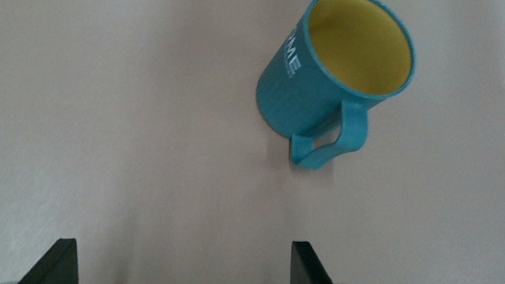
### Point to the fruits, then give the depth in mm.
The camera can't see the fruits from here.

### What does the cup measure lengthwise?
close to 117 mm

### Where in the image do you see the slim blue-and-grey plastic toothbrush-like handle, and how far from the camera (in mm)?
I don't see a slim blue-and-grey plastic toothbrush-like handle.

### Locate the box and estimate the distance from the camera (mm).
I can't tell, because I don't see any box.

